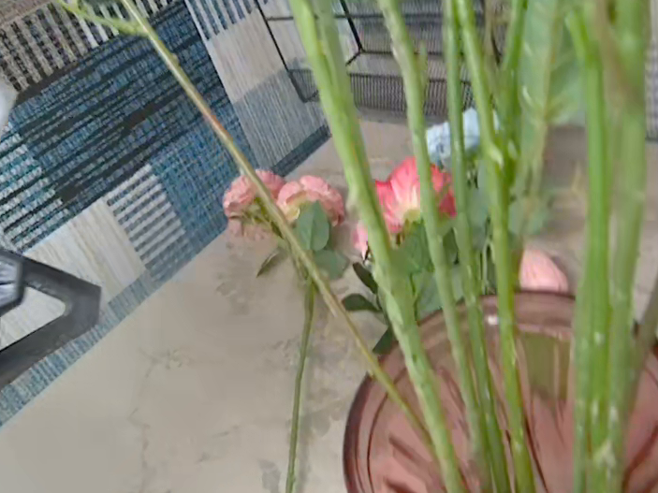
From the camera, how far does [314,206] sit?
0.645 m

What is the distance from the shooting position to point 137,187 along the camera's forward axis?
2.620 ft

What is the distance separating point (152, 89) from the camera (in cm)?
78.3

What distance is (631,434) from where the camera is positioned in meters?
0.180

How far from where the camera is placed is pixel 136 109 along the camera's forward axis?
0.775 m

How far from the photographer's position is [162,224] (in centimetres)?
83.0

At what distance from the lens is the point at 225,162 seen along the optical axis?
878 mm

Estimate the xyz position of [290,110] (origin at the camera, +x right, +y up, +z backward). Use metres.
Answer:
(-0.057, 0.192, -0.933)

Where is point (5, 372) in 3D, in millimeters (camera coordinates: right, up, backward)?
(-140, -50, -279)

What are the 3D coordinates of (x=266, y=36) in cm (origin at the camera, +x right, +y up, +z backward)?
(-8.9, 27.9, -87.9)

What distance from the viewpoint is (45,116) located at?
710 millimetres

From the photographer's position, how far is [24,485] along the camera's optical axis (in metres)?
0.586
